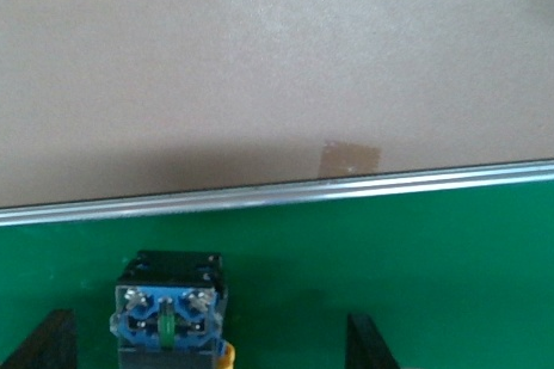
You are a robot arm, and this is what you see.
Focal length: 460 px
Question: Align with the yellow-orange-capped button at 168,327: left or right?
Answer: From what I can see, left.

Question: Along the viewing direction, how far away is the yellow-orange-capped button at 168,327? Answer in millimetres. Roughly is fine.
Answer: Estimated at 140 mm.

